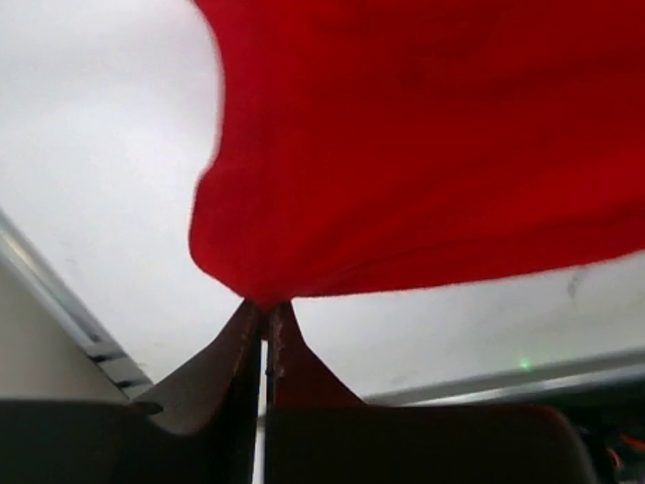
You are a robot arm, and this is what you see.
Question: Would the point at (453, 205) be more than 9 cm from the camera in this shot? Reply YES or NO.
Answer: YES

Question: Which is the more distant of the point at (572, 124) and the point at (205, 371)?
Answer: point at (572, 124)

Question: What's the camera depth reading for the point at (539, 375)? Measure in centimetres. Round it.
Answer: 32

